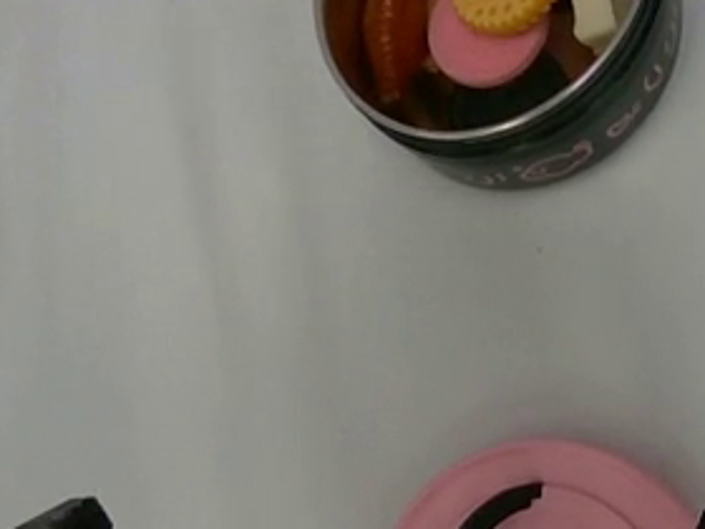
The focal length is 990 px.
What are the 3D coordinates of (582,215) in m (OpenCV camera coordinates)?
(0.085, -0.018, 0.361)

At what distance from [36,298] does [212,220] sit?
0.334 ft

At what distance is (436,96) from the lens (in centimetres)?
37.6

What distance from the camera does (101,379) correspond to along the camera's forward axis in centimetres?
44.6

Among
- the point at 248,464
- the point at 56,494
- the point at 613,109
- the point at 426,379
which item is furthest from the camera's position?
the point at 56,494

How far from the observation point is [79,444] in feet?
1.454

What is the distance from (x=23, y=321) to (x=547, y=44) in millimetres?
274

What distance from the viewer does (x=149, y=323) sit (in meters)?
0.440

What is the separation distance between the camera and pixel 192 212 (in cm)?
44.3

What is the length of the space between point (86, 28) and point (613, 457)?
33.0 cm

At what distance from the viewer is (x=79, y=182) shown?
47.8cm

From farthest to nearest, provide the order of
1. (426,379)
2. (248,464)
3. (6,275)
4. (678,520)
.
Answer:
(6,275) > (248,464) > (426,379) > (678,520)

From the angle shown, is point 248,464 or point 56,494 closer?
point 248,464

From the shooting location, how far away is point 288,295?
1.348 feet

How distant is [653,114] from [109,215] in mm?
247

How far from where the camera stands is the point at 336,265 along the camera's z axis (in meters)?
0.403

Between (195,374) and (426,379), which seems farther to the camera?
(195,374)

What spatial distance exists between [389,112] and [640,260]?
0.104 meters

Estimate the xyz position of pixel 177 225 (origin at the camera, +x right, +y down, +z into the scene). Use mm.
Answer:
(-76, -16, 445)

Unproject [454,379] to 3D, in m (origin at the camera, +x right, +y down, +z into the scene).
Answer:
(0.039, 0.043, 0.369)

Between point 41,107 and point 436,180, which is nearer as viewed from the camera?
point 436,180

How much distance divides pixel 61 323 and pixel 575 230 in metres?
0.242

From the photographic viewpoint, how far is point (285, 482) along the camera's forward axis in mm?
391
